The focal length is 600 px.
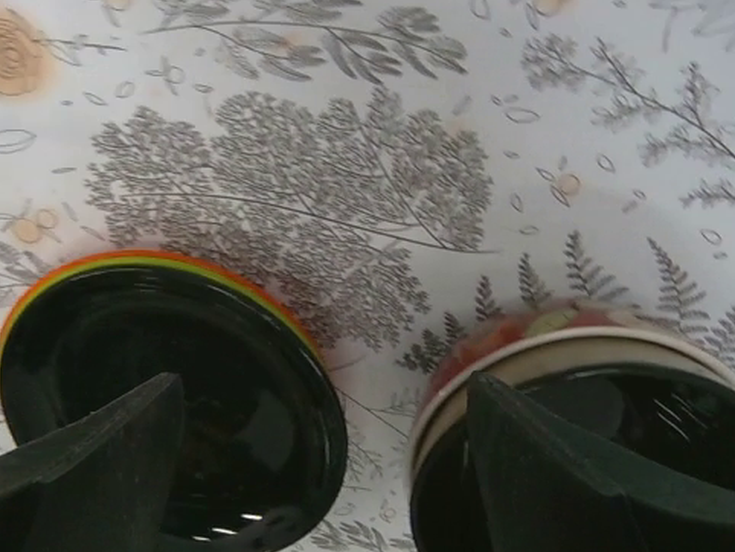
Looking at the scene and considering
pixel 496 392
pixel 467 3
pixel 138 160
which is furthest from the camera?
pixel 138 160

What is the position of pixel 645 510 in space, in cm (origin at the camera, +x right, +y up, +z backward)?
(3.2, -2.7, -6.9)

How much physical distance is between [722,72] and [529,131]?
0.064 m

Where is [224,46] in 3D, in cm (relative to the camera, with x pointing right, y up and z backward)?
(-5.0, 8.0, -21.1)

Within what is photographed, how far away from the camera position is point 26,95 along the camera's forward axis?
0.219 meters

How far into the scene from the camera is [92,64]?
21.4 cm

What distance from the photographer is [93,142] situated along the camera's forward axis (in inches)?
8.87

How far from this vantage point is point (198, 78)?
0.706ft

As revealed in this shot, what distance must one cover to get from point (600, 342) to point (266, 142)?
0.135 meters

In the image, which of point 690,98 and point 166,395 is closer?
point 166,395

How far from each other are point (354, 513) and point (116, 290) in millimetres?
164

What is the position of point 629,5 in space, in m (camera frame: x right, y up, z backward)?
(0.085, 0.088, -0.204)

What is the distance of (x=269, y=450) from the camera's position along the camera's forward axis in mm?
255

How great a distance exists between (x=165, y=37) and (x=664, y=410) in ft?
0.721

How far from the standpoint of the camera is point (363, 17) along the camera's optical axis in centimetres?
20.7

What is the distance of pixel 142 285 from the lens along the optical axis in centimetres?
22.0

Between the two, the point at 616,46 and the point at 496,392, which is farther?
the point at 616,46

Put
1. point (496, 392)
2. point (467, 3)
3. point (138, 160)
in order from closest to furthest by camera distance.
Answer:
1. point (496, 392)
2. point (467, 3)
3. point (138, 160)

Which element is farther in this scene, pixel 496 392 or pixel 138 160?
pixel 138 160

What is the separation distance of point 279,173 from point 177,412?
0.373 ft

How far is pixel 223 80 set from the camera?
0.706ft

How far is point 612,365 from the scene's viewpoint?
17.9cm

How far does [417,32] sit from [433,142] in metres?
0.038
